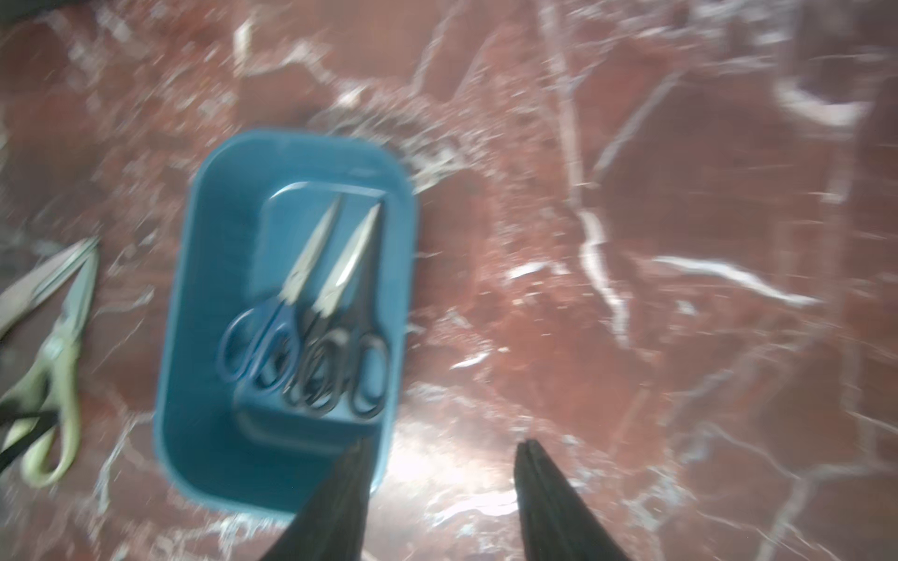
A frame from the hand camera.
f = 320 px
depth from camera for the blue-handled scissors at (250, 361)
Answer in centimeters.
25 centimeters
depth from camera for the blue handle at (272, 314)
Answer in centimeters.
25 centimeters
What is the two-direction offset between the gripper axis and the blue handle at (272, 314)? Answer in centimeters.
14 centimeters left, then 5 centimeters down
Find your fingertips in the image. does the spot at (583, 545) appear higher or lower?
lower
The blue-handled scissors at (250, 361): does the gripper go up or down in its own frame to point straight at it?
down
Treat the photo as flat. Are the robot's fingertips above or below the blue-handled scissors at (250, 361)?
below
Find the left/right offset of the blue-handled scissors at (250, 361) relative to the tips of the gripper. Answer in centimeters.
15 centimeters left
